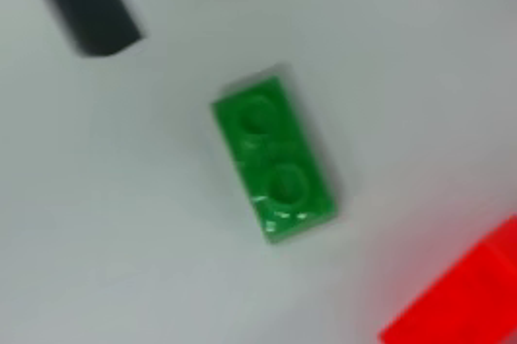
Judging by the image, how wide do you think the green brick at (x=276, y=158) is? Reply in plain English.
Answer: To fit around the green brick at (x=276, y=158), the fingers should spread 0.6 inches.
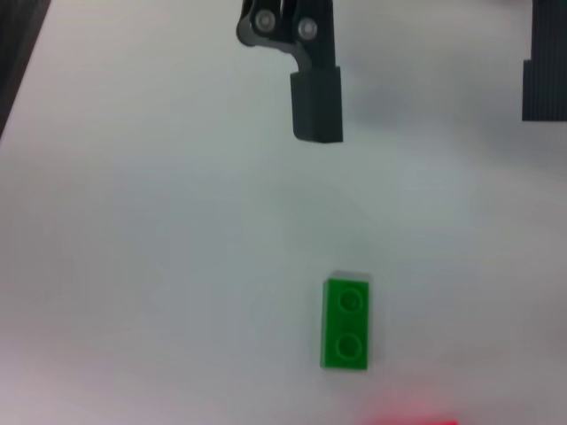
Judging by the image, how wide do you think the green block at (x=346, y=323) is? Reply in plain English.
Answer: To fit around the green block at (x=346, y=323), the fingers should spread 0.7 inches.
